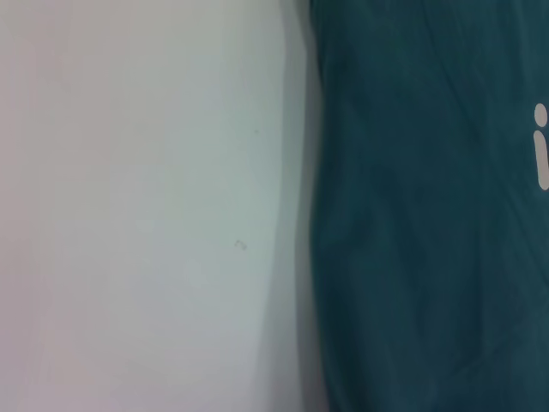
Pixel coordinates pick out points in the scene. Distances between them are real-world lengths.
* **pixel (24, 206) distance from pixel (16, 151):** 1.8 centimetres.
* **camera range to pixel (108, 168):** 18.2 centimetres.
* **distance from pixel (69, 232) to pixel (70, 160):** 2.5 centimetres.
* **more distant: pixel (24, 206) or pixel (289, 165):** Pixel (289, 165).
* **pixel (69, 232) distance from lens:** 17.1 centimetres.
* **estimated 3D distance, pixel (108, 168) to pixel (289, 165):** 7.3 centimetres.
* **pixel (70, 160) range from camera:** 17.7 centimetres.
